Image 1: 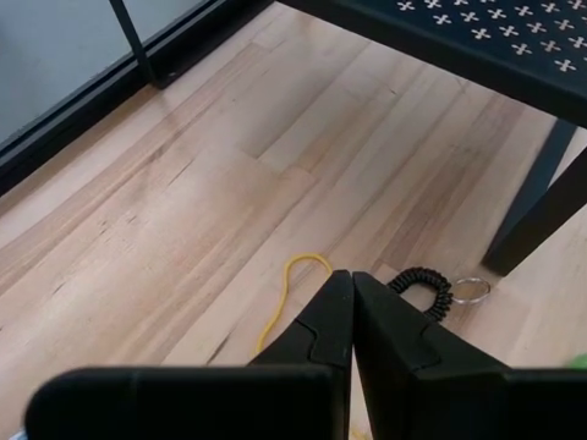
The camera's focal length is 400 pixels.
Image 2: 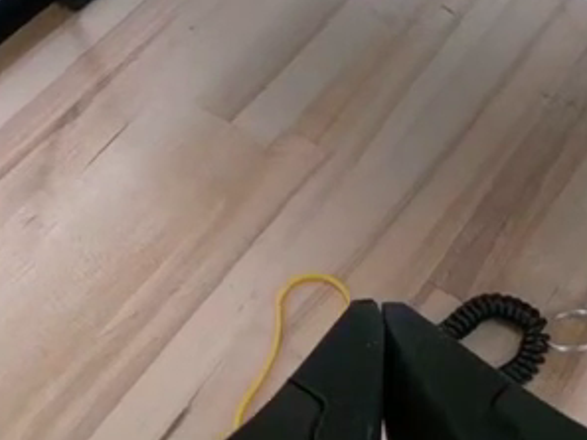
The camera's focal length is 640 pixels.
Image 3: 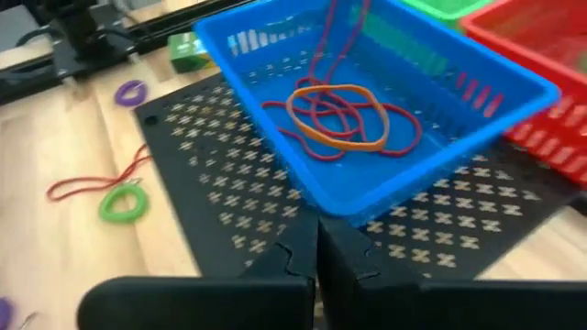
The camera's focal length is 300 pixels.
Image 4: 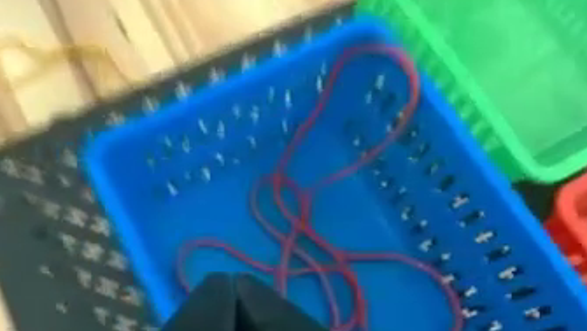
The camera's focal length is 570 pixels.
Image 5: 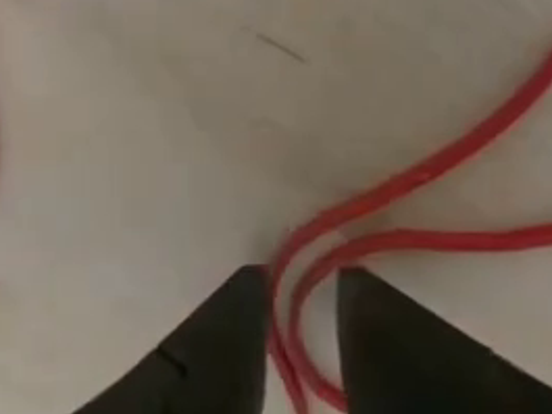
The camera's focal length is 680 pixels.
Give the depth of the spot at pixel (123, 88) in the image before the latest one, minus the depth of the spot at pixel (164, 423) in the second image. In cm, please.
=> 16.3 cm
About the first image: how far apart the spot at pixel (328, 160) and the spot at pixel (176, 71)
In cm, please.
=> 16.6 cm
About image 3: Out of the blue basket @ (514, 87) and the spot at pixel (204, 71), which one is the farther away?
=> the spot at pixel (204, 71)
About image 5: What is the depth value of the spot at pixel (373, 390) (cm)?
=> 8.5 cm
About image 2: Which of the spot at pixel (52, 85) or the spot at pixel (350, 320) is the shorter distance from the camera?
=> the spot at pixel (350, 320)
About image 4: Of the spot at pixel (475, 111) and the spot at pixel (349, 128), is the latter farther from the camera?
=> yep
